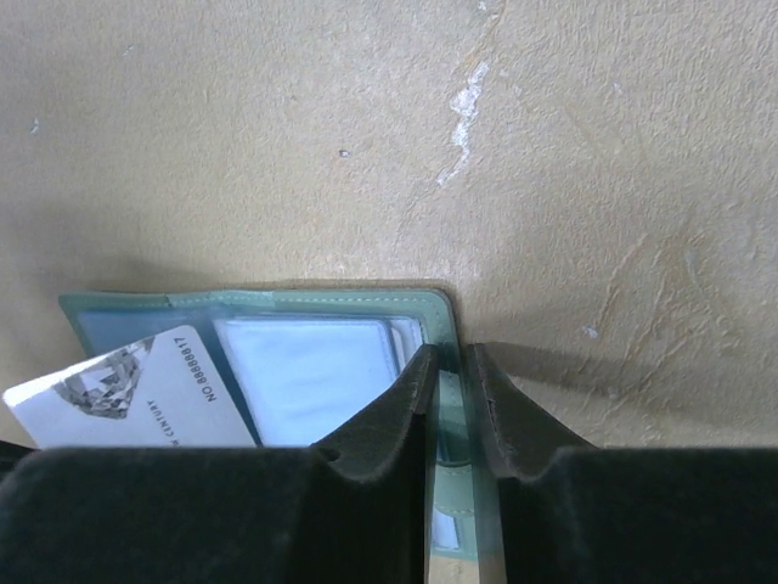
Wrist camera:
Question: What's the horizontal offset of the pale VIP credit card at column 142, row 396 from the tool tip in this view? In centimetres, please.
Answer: left 9.6

